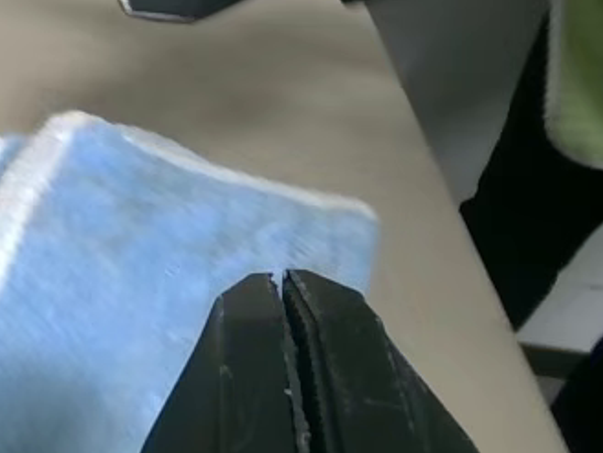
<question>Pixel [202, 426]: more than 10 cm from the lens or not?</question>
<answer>no</answer>
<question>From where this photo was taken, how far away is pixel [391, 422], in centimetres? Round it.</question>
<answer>7 cm</answer>
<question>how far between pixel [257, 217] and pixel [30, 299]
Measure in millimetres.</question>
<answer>94 mm</answer>
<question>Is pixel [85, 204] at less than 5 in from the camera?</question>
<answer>no</answer>
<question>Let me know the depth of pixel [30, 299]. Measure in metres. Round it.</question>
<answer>0.19 m</answer>
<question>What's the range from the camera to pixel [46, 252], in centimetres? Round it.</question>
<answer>21 cm</answer>
